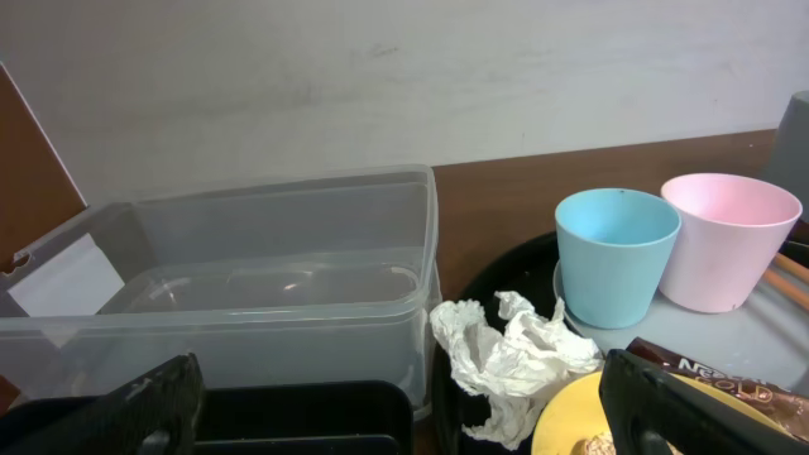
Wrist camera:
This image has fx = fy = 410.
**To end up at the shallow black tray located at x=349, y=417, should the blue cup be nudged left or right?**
left

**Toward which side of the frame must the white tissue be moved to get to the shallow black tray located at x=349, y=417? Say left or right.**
left

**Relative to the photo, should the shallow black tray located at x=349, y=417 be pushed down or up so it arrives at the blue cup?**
up

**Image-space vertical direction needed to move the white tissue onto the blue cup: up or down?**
up

